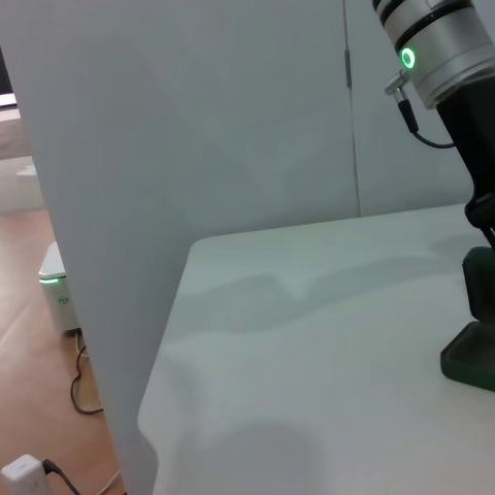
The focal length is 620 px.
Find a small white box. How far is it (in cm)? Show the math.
Location: (52, 272)
Edge pixels: (46, 254), (67, 330)
Size in pixels = sqrt((67 - 46)^2 + (330 - 254)^2) = 79 px
Physical size ≈ 30.2 cm
Distance = focal length * physical size / size in pixels = 620 * 30.2 / 79 = 237.0 cm
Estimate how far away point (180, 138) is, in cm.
79.4
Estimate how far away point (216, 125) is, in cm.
78.9
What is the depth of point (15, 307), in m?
2.452
